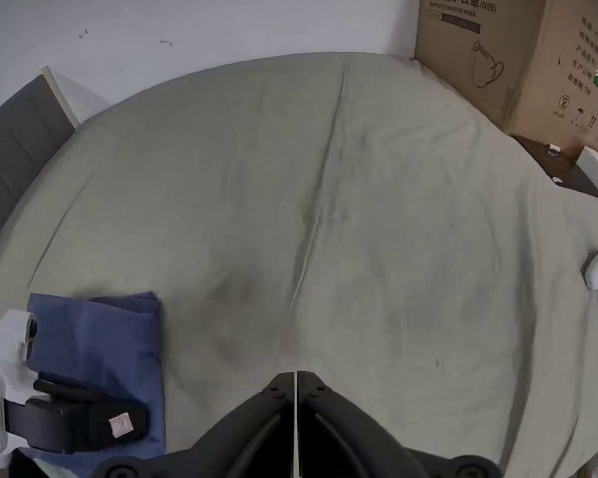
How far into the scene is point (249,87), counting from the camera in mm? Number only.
557
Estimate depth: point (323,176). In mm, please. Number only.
314
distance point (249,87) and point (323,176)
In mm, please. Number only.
421
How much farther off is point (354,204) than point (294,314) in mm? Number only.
71
